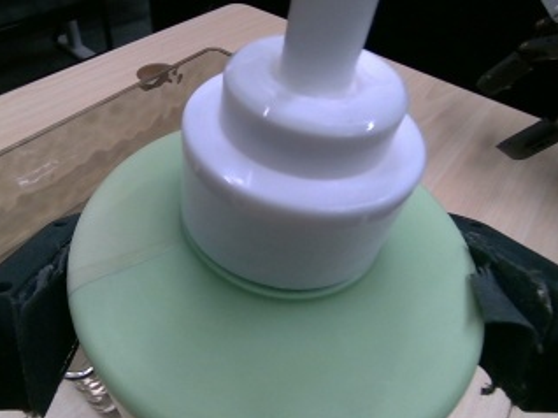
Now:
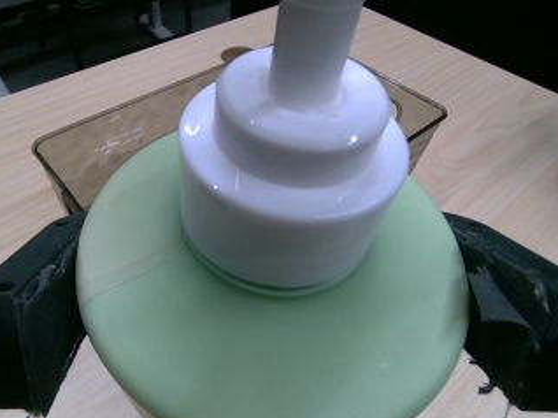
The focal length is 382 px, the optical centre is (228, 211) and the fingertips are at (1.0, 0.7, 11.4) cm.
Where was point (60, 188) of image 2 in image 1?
out of view
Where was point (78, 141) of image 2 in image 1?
out of view
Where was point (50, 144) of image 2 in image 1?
out of view
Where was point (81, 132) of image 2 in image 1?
out of view
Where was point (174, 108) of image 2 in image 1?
[86, 137]
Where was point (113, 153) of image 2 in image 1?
[22, 194]
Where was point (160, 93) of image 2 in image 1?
[69, 122]
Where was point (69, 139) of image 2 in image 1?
out of view
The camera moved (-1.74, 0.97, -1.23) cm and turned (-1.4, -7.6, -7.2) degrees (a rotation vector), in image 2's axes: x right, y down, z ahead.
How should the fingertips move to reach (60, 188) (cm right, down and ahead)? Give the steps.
In image 1: out of view, so can't triangulate
Depth ~ 22.9 cm
Right of the camera = (x - centre x) * depth / focal length = (60 - 228) * 22.9 / 382 = -10.1 cm
Down from the camera = (y - centre y) * depth / focal length = (188 - 211) * 22.9 / 382 = -1.4 cm
Offset = (right, down, depth) - fingertips = (-10.1, -1.4, 22.9) - (1.0, 0.7, 11.4) = (-11.1, -2.1, 11.5) cm
If I closed now, would that point be between the fingertips? no
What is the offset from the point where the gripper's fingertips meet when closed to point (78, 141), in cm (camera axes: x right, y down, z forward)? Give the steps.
In image 1: out of view, so can't triangulate
Depth ~ 27.0 cm
Right of the camera = (x - centre x) * depth / focal length = (78 - 228) * 27.0 / 382 = -10.6 cm
Down from the camera = (y - centre y) * depth / focal length = (141 - 211) * 27.0 / 382 = -4.9 cm
Offset = (right, down, depth) - fingertips = (-10.6, -4.9, 27.0) - (1.0, 0.7, 11.4) = (-11.6, -5.6, 15.6) cm
If I closed now, would that point be between the fingertips? no
